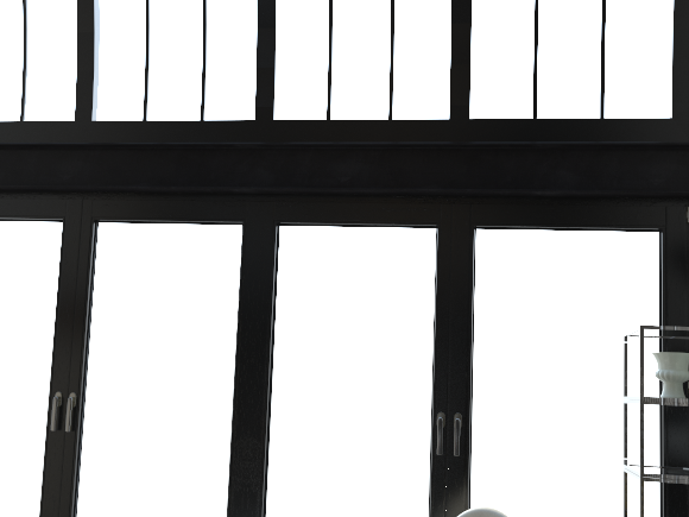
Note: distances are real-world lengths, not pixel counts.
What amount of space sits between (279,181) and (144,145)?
757 mm

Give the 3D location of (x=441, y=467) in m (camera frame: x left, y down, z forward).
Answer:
(-0.46, 1.01, 5.17)

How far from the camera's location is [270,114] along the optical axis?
18.0ft

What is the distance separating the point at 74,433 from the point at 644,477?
2.88m

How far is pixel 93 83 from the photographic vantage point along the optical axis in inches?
223

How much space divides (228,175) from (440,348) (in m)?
1.41

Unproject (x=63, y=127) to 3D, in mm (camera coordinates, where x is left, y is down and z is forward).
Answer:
(1542, -717, 5664)

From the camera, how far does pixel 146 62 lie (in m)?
5.64

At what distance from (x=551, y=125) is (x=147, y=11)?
7.31 feet

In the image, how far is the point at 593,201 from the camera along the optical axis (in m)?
5.24

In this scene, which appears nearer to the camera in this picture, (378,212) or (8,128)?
(378,212)

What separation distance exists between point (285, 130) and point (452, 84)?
885mm

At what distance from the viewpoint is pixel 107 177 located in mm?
5563

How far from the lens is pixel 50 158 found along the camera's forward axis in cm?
562

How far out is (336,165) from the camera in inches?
212

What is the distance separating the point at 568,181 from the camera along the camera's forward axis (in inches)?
205

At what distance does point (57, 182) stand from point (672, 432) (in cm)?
336

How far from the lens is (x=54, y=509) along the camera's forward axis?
5414 mm

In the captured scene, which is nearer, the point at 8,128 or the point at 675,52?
the point at 675,52

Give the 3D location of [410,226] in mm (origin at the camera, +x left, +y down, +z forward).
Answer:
(-331, -164, 5362)
